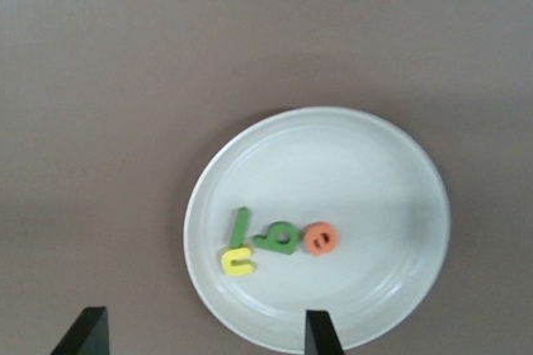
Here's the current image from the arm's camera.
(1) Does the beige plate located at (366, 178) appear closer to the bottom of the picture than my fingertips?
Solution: No.
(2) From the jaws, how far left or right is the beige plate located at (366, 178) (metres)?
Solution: Roughly 0.11 m to the right for the beige plate located at (366, 178).
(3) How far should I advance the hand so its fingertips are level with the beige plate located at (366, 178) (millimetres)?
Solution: Approx. 217 mm.
